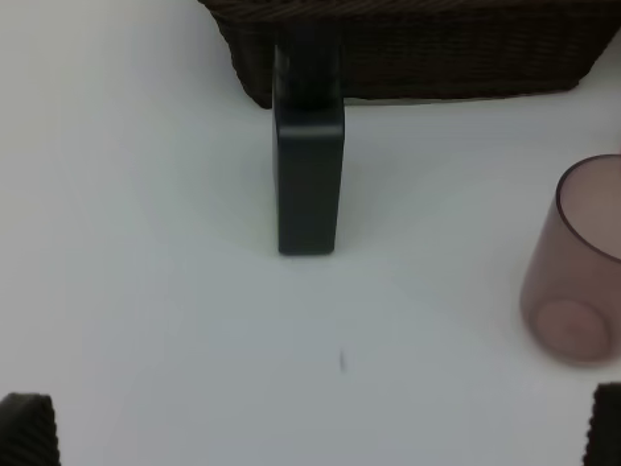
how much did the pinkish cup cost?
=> can't tell from a photo
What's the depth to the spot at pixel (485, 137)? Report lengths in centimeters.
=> About 53.4cm.
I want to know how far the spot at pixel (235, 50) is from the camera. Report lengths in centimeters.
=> Estimated at 49.8cm.
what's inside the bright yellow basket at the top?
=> the basket is dark brown, not yellow
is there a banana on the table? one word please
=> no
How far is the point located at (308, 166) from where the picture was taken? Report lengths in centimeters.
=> Somewhere near 40.1cm.
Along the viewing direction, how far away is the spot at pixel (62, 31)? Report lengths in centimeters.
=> 58.3cm, roughly.
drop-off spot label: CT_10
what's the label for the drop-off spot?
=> CT_10
